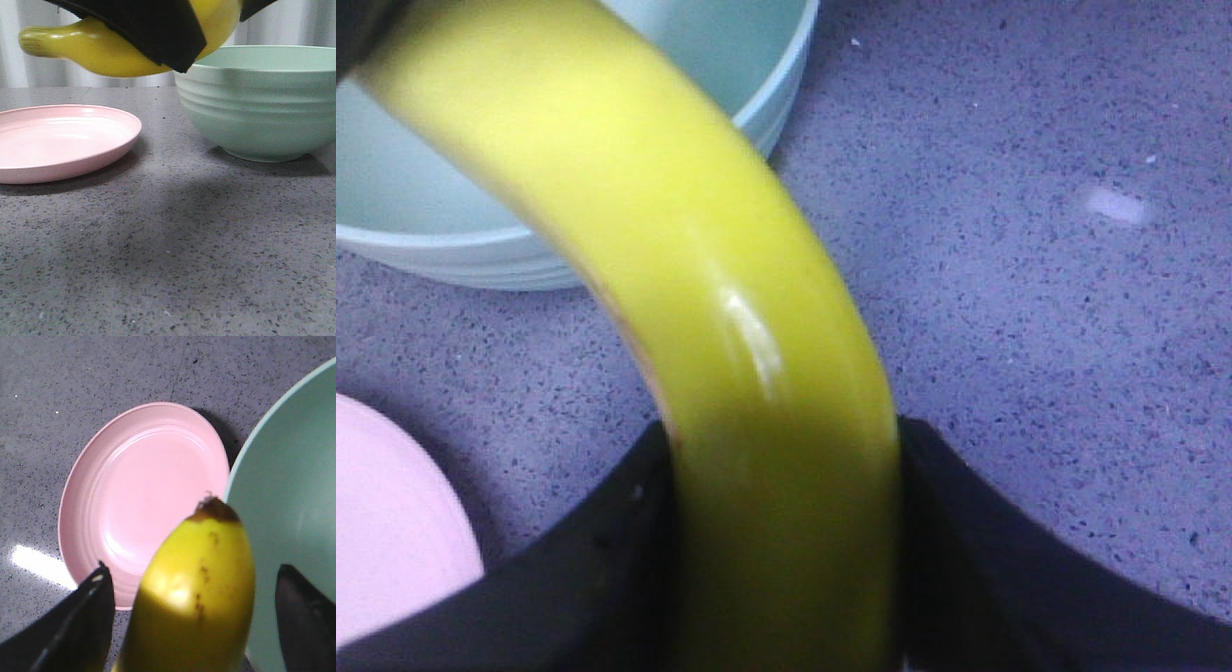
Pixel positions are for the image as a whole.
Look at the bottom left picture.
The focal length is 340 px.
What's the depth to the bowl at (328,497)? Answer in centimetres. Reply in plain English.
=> About 22.3 cm from the camera.
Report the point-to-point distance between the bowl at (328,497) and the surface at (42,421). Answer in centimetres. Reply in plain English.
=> Somewhere around 39.3 cm.
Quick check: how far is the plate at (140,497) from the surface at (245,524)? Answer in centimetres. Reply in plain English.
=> Around 15.5 cm.
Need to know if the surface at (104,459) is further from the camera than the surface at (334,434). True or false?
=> True.
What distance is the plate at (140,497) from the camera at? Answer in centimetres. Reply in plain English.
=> About 34.0 cm.
